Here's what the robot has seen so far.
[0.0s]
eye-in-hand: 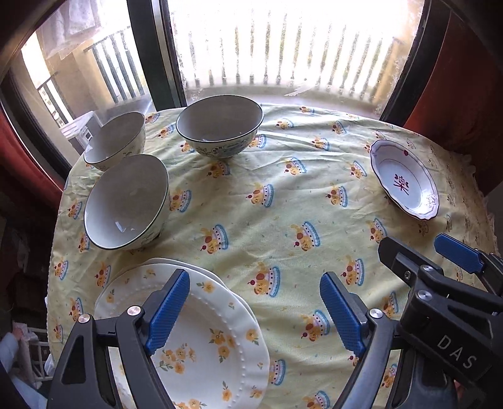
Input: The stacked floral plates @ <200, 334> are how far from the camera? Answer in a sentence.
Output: The camera sees the stacked floral plates @ <200, 334> at a depth of 0.168 m.
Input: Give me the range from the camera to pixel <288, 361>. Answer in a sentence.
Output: Pixel <288, 361> is at a depth of 0.177 m.
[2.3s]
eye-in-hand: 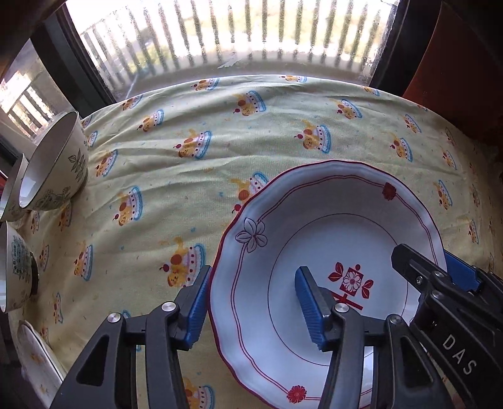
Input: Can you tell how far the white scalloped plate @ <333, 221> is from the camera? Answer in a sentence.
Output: The distance from the camera to the white scalloped plate @ <333, 221> comes out to 0.131 m.
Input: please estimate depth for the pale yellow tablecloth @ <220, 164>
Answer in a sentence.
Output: The camera is separated from the pale yellow tablecloth @ <220, 164> by 0.162 m.
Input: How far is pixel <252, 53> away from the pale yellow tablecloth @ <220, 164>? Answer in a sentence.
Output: The estimated distance from the pale yellow tablecloth @ <220, 164> to pixel <252, 53> is 1.833 m.
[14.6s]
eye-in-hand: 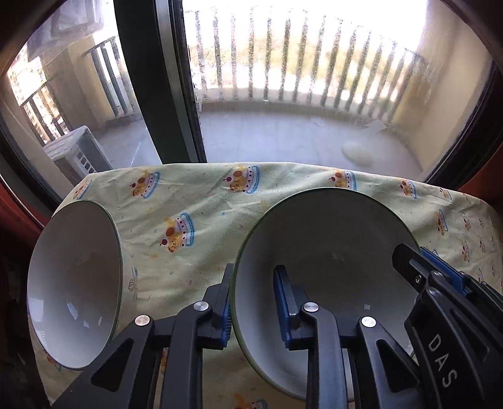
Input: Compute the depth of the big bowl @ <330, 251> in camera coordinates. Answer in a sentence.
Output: In camera coordinates, the big bowl @ <330, 251> has a depth of 0.129 m.
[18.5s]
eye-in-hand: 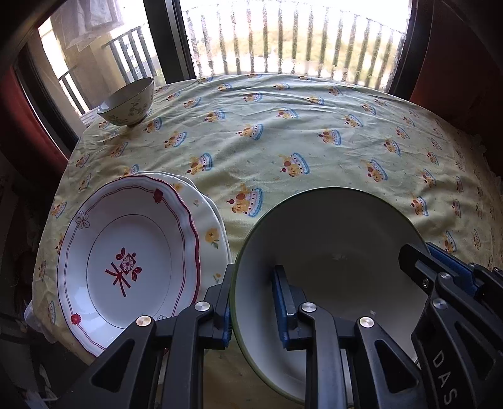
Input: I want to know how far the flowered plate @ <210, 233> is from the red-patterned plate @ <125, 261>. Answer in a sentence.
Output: The direct distance between the flowered plate @ <210, 233> and the red-patterned plate @ <125, 261> works out to 0.095 m.
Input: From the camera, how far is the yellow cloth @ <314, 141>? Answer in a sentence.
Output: The distance from the camera to the yellow cloth @ <314, 141> is 0.246 m.
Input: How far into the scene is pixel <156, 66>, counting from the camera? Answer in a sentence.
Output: The image puts pixel <156, 66> at a depth of 1.437 m.
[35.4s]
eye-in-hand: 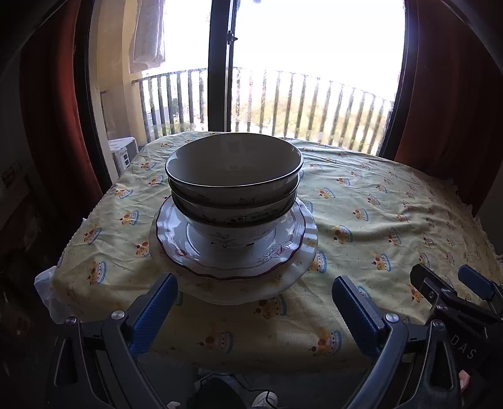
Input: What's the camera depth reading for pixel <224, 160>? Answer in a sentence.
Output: Pixel <224, 160> lies at roughly 0.214 m from the camera.
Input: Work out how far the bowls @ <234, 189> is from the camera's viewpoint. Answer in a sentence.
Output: In camera coordinates, the bowls @ <234, 189> have a depth of 0.130 m.
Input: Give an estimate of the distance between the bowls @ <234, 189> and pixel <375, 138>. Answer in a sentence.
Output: The estimated distance from pixel <375, 138> to the bowls @ <234, 189> is 0.898 m.
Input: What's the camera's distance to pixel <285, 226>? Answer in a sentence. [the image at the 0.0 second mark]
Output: The distance between the lens and pixel <285, 226> is 0.250 m.
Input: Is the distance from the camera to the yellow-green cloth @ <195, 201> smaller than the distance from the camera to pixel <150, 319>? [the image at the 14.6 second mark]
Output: No
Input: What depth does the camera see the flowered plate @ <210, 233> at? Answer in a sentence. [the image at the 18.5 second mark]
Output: From the look of it, the flowered plate @ <210, 233> is 0.147 m from the camera.
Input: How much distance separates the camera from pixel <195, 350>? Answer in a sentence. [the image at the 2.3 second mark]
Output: Pixel <195, 350> is at a depth of 0.116 m.
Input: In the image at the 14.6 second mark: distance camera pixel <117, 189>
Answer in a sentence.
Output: The depth of pixel <117, 189> is 0.195 m.
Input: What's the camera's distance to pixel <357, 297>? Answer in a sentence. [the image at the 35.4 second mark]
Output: From the lens, pixel <357, 297> is about 0.082 m away.
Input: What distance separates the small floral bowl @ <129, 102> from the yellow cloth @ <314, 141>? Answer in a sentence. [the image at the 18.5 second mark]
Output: In the real scene, the small floral bowl @ <129, 102> and the yellow cloth @ <314, 141> are separated by 0.308 m, point to point.
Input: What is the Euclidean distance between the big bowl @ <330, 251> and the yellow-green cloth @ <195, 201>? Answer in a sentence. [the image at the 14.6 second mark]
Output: A string stretched from the big bowl @ <330, 251> to the yellow-green cloth @ <195, 201> would measure 0.135 m.
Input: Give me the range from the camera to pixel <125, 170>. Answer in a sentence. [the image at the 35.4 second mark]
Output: The distance from the camera to pixel <125, 170> comes out to 0.372 m.
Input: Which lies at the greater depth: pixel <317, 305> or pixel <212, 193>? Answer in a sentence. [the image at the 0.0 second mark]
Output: In terms of distance to the camera, between pixel <317, 305> and pixel <212, 193> the larger belongs to pixel <212, 193>.
